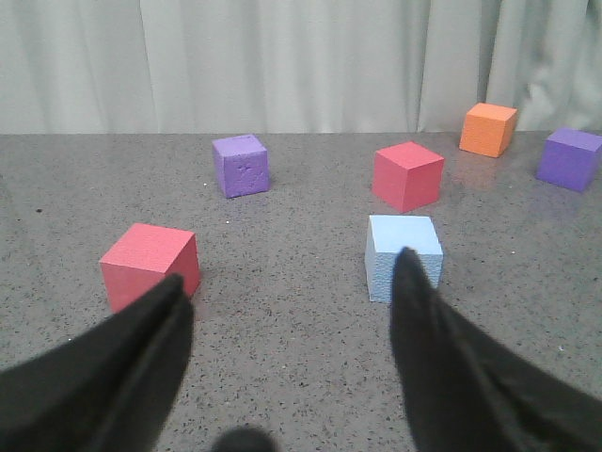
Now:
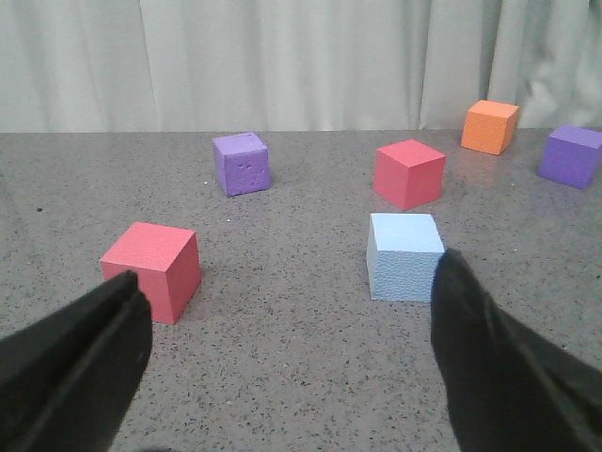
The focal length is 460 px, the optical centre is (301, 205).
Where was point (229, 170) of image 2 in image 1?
[228, 172]
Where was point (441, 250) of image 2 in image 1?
[439, 252]
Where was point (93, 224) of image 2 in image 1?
[92, 225]
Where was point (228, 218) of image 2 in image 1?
[227, 220]
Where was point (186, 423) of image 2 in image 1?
[185, 423]
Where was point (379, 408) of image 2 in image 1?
[377, 409]
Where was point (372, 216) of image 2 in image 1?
[371, 218]
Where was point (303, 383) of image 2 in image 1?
[301, 384]
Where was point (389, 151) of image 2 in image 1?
[388, 153]
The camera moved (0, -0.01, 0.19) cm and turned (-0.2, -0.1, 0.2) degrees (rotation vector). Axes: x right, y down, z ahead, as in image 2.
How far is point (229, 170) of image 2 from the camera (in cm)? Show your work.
Match in image 1: (228, 172)
Lens distortion: small
Corrected for the turn = (228, 172) rotated by (0.2, 0.1, -0.2) degrees = (229, 171)
Shift in y = 171 − 170 = 1 px, too small to triangulate
Estimated depth ≈ 57.9 cm
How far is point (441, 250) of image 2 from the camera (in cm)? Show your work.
Match in image 1: (439, 252)
Lens distortion: small
Corrected for the turn = (439, 252) rotated by (0.2, 0.1, -0.2) degrees = (440, 250)
Shift in x = 440 − 441 = -1 px, too small to triangulate
Estimated depth ≈ 40.4 cm
